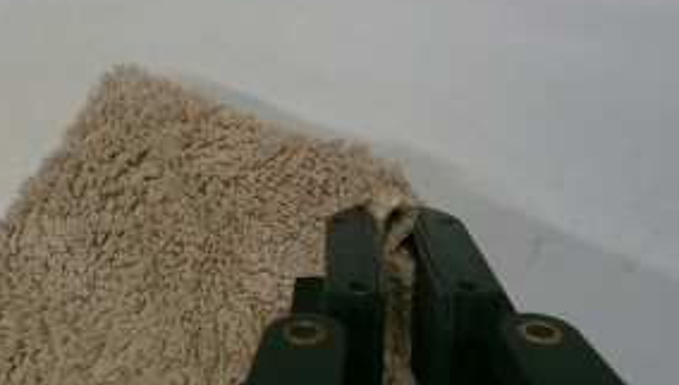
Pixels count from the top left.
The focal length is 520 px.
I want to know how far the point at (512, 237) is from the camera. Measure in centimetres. 11.8 cm
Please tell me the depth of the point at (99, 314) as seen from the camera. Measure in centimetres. 10.4 cm
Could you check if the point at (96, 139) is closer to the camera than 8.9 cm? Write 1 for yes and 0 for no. 0
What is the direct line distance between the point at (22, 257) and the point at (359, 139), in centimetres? 9.3 cm
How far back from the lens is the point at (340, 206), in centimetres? 9.8 cm
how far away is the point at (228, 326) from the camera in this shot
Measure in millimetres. 93 mm
